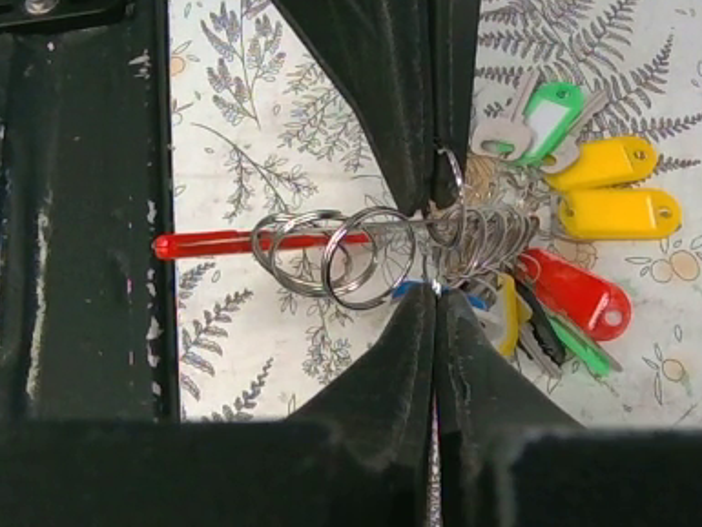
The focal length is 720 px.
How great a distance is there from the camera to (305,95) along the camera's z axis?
1.027 ft

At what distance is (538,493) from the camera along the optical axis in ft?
0.106

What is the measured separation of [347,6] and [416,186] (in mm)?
42

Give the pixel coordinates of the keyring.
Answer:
(456, 250)

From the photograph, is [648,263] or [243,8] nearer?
[648,263]

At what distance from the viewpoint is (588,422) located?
0.247m

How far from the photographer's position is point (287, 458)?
3.5cm

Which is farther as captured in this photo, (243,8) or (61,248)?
(243,8)

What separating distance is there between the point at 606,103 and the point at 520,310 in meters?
0.109

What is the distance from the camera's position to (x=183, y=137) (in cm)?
31.0

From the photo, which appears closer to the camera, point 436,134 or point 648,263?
point 436,134

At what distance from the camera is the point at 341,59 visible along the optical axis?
163mm

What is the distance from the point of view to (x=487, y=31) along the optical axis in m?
0.319

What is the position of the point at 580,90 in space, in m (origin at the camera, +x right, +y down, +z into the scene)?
(0.100, -0.075, 0.297)

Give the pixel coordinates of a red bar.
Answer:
(227, 245)

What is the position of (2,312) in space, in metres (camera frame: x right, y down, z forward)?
(-0.129, 0.018, 0.285)

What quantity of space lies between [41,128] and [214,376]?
0.450 feet

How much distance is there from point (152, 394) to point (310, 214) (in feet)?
0.288

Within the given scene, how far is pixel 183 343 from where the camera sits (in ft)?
0.899
